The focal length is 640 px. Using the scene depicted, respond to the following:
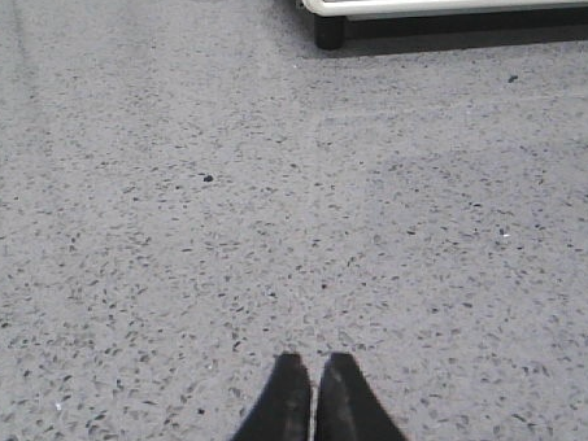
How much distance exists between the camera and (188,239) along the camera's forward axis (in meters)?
0.225

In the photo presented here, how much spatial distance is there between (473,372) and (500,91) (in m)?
0.196

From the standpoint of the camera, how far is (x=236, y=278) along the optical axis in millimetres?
208

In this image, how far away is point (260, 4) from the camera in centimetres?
45.1

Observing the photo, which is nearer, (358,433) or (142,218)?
(358,433)

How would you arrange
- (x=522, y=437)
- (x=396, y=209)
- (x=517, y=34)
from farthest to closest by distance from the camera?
(x=517, y=34) > (x=396, y=209) > (x=522, y=437)

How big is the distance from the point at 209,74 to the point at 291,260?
0.546 ft

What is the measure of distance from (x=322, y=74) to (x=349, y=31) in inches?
2.69

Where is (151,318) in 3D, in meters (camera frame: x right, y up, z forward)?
(-0.043, -0.029, 0.193)

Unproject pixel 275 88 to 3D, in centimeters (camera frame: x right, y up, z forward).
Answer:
(-0.9, 6.8, 33.2)

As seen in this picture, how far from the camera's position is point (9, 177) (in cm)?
26.0

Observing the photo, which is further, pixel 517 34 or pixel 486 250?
pixel 517 34

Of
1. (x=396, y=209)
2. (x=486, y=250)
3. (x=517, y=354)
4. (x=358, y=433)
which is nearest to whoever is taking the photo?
(x=358, y=433)

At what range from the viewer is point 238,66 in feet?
1.170

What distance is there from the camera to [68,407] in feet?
0.549

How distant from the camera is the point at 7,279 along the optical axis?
0.685 ft

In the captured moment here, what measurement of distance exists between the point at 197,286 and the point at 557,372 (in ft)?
0.358

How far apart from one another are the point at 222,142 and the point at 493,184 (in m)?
0.117

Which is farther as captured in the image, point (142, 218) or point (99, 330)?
point (142, 218)

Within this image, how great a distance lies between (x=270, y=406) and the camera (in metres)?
0.091

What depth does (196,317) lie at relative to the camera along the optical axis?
0.193m

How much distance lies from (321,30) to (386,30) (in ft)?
0.182

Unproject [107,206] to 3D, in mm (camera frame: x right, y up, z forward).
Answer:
(-70, 5, 242)
